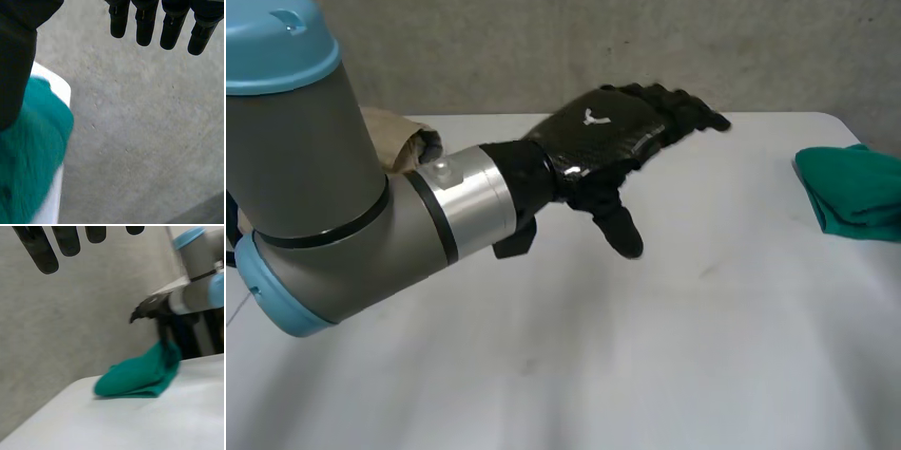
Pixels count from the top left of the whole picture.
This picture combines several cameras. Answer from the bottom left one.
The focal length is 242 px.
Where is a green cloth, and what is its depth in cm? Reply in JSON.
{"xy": [139, 374], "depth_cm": 60.5}
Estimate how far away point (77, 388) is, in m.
0.838
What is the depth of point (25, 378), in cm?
75.3
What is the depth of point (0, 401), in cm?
66.7
